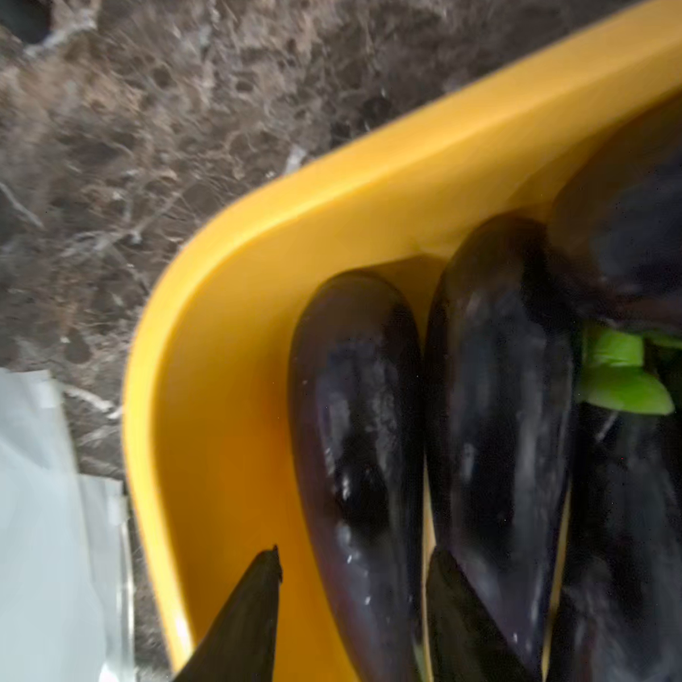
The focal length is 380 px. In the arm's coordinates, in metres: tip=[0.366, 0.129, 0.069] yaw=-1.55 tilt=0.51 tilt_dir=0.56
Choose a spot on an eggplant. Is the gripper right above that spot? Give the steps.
Eggplant: at (356, 426)
Spot straight below the gripper: (351, 561)
Error right in the picture ≈ 0.001 m
Error up in the picture ≈ 0.033 m
Picture right, in the arm's axes = (cos(yaw), sin(yaw)) = (cos(-1.55), sin(-1.55)) = (0.021, -1.000)
Picture up, in the arm's axes = (-sin(yaw), cos(yaw)) = (1.000, 0.021)
Move = error right * picture right + error up * picture up = 0.001 * (0.021, -1.000) + 0.033 * (1.000, 0.021) = (0.033, 0.000) m
Target = tip + move = (0.366, 0.129) + (0.033, 0.000) = (0.399, 0.129) m
Distance to move = sqrt(0.033^2 + 0.000^2) = 0.033 m
Lined up (within 0.02 m)? 0.033 >= 0.02, so no
